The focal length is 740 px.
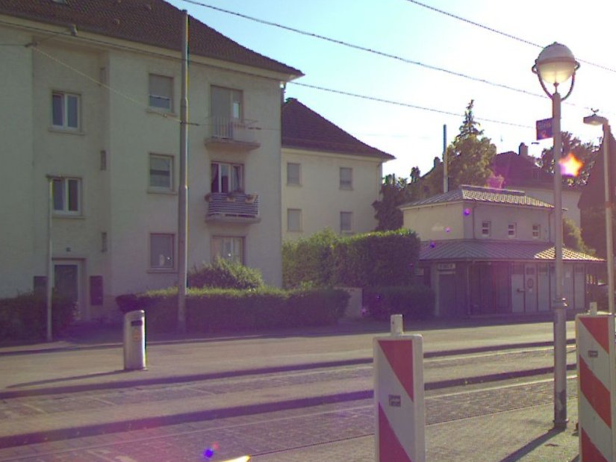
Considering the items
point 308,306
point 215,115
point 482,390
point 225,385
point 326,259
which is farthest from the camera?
point 326,259

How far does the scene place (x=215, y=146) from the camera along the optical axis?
1185 inches

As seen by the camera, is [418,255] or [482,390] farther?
[418,255]

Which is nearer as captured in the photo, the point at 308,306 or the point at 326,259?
the point at 308,306

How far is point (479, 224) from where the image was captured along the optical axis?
3543 centimetres

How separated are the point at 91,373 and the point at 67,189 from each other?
17.6 m

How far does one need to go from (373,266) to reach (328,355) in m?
16.5

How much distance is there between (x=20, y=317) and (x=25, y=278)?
1.77 metres

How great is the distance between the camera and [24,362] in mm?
16118

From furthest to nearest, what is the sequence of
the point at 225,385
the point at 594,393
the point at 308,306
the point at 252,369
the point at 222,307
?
the point at 308,306, the point at 222,307, the point at 252,369, the point at 225,385, the point at 594,393

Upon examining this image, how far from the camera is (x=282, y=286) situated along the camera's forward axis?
31417 mm

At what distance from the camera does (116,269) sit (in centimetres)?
2753

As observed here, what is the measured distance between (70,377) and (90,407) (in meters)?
3.52

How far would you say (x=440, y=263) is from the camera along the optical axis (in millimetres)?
33497

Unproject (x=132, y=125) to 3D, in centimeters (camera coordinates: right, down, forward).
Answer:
(-633, -365, 2822)

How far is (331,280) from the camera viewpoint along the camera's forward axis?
3402 centimetres

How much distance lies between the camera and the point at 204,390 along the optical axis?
11.5m

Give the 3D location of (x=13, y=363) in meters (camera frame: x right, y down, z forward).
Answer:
(-6.07, 2.66, 16.06)

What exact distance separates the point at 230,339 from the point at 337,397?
39.8ft

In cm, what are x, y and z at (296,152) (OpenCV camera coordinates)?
(-69, -490, 4901)

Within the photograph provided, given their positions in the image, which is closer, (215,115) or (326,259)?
(215,115)

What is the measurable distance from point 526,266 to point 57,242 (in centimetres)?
2043

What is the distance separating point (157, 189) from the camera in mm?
28528
